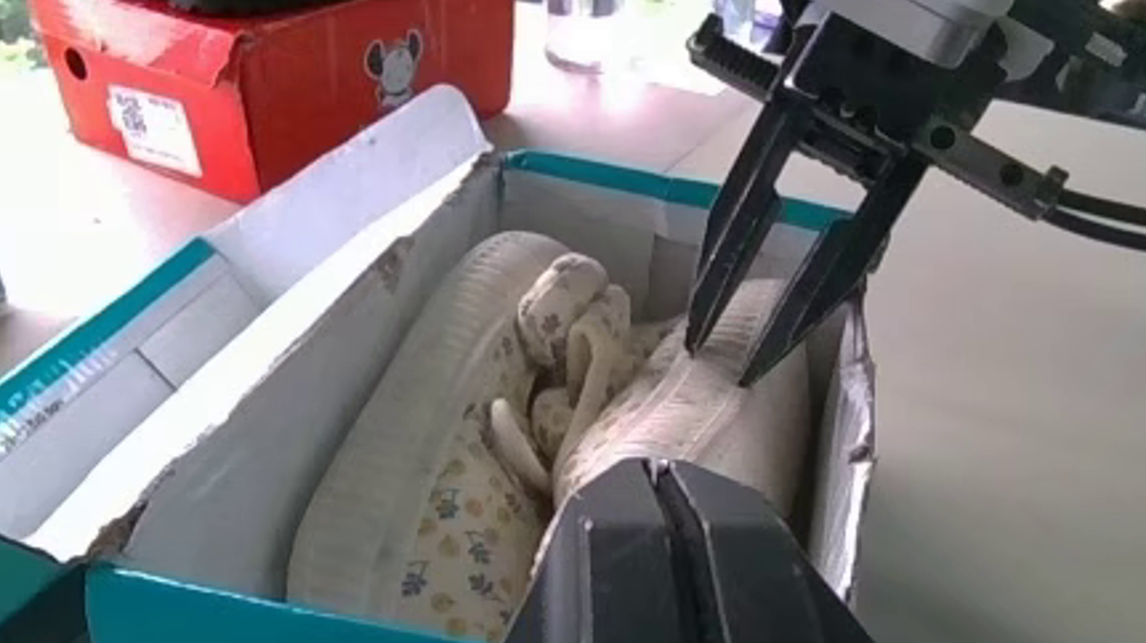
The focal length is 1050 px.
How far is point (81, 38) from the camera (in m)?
0.496
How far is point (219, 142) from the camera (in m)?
0.478
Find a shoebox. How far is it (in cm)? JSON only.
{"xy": [224, 104], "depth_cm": 46.1}
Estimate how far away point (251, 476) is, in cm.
22.4
